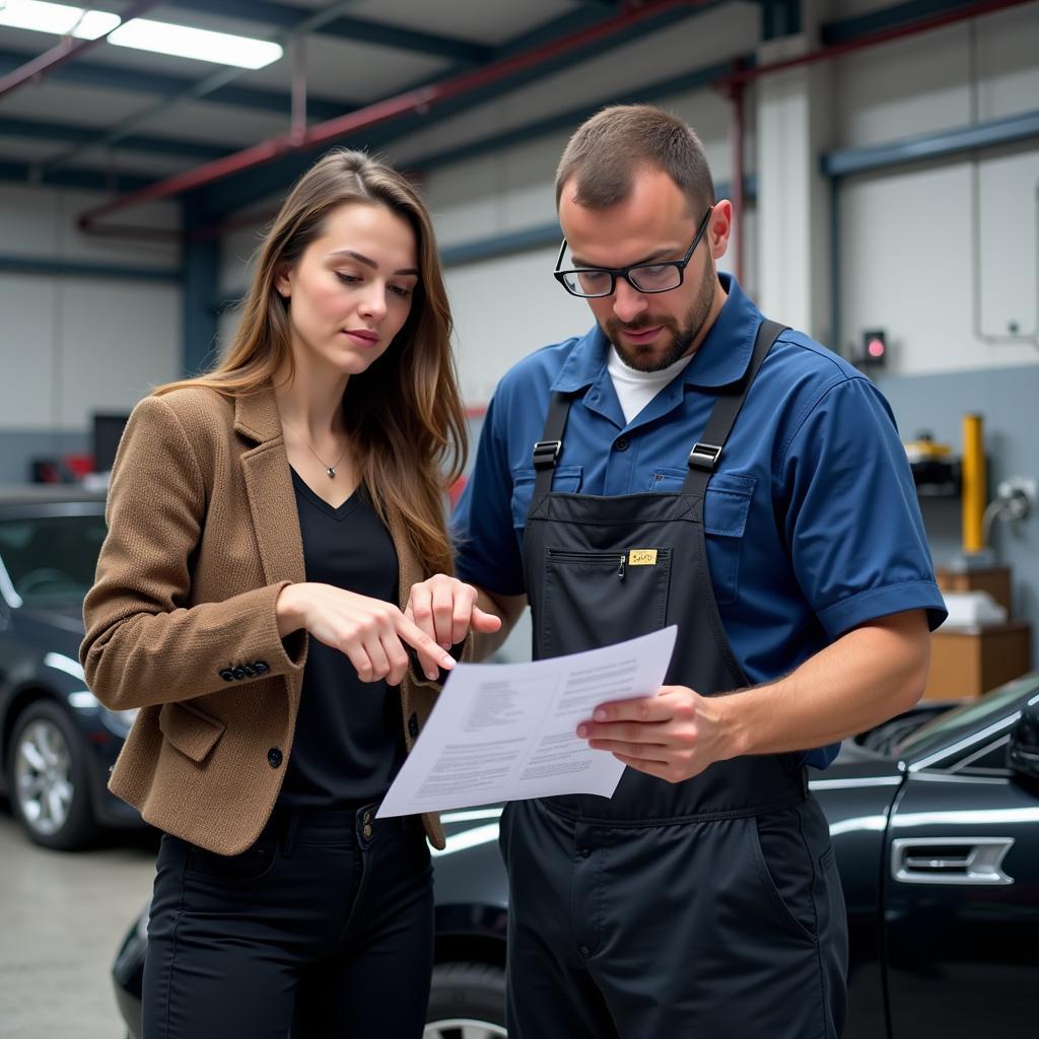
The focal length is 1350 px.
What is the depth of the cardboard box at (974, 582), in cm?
684.8
